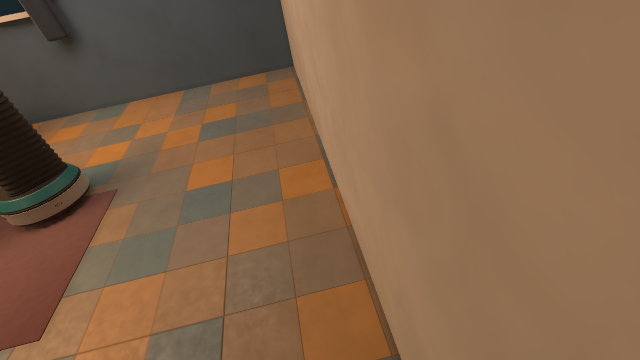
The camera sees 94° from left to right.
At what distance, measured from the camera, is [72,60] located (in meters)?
3.501

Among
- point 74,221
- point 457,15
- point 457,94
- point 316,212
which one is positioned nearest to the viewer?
point 457,15

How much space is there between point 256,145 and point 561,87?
2.521 m

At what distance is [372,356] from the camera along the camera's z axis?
124.0cm

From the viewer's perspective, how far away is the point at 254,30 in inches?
144.12

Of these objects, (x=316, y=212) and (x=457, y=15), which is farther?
(x=316, y=212)

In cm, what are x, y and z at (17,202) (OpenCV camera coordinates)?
(-209.1, 15.6, 207.6)

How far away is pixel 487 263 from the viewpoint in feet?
1.303

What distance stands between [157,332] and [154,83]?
3346 mm

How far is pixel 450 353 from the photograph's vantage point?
622 mm

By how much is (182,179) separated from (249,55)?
7.007 ft

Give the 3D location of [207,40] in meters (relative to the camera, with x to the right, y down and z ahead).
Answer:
(-1.361, -1.688, 3.633)

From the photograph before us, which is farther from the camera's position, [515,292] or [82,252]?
[82,252]

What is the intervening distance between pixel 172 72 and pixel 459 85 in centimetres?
416.2

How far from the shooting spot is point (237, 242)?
1.817 meters

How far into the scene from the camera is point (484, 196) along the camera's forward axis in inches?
14.47

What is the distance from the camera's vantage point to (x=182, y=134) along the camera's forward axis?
2998 mm

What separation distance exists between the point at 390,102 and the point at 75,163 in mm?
3358

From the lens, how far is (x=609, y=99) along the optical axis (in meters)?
0.199

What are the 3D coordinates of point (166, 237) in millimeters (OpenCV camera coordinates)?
(-992, 372, 1940)

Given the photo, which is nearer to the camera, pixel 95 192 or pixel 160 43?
pixel 95 192

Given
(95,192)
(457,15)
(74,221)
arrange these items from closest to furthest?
1. (457,15)
2. (74,221)
3. (95,192)

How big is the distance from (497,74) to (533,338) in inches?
11.55
